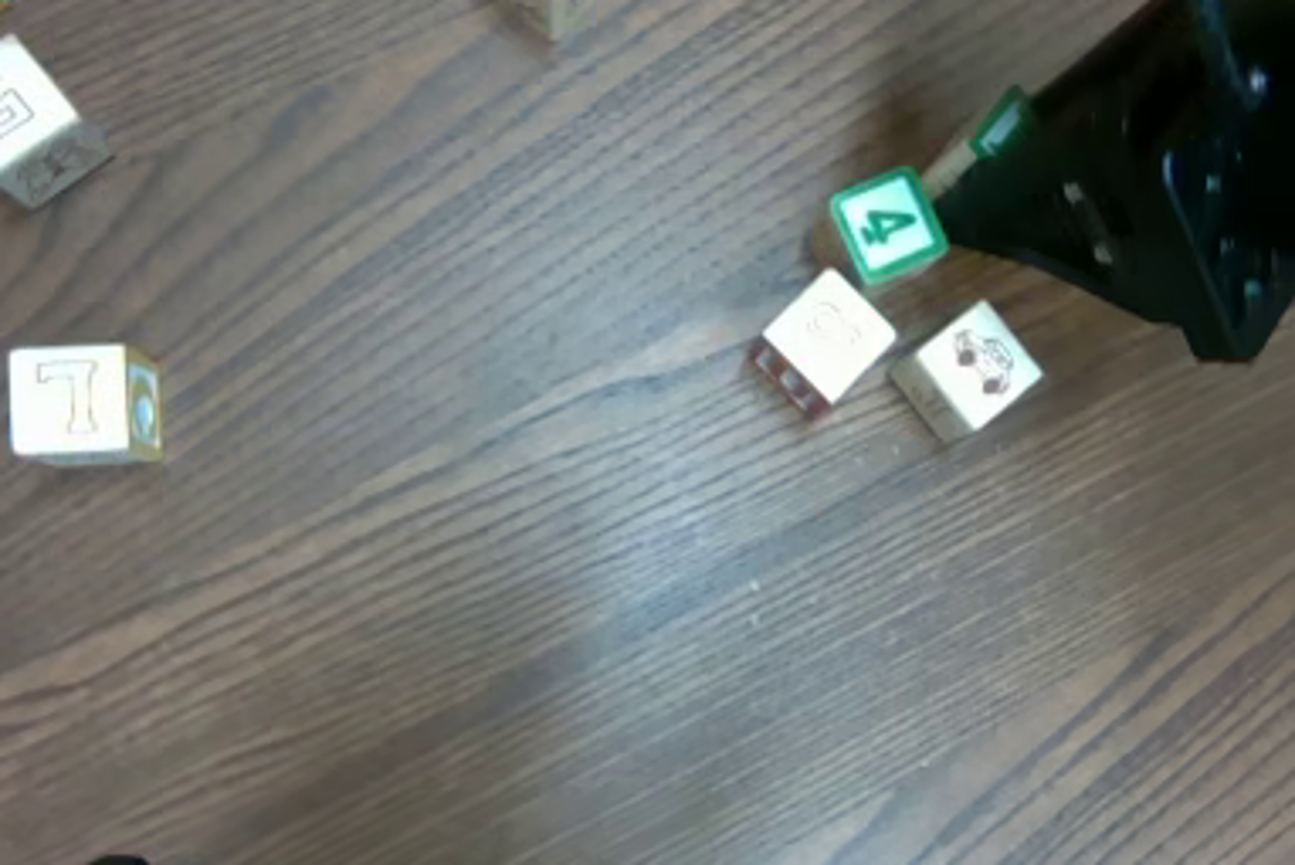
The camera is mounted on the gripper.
Before I do anything, I need to know how wide the green-faced cube at (889,228) is.

2.9 cm

How far is the white cube at (1,106) to the green-faced cube at (889,228)?

25.4 cm

